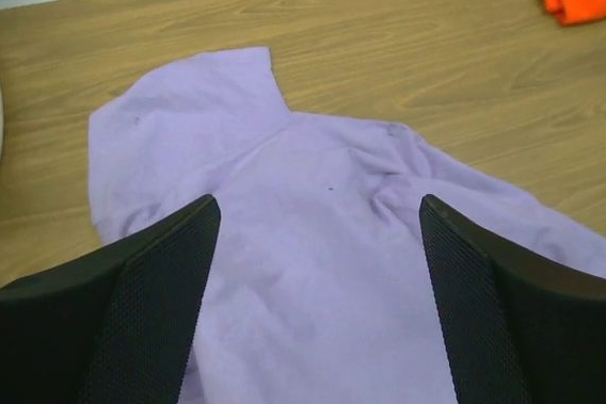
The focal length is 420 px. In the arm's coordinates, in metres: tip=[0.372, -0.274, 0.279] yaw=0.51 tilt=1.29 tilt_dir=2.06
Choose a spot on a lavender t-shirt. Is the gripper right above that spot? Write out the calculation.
Lavender t-shirt: pixel (318, 313)
Spot straight below the gripper: (301, 286)
Offset right in the image ≈ 0.016 m
Offset up in the image ≈ -0.024 m
Image right, in the arm's axes = (cos(yaw), sin(yaw)) = (cos(0.51), sin(0.51)) = (0.873, 0.488)
Image up, in the arm's axes = (-sin(yaw), cos(yaw)) = (-0.488, 0.873)
Move = offset right × image right + offset up × image up = 0.016 × (0.873, 0.488) + (-0.024) × (-0.488, 0.873) = (0.026, -0.013) m
New position = tip + move = (0.372, -0.274) + (0.026, -0.013) = (0.398, -0.287) m
Distance to move = √(0.026² + (-0.013)²) = 0.029 m
Lined up (within 0.02 m)? 0.029 ≥ 0.02, so no
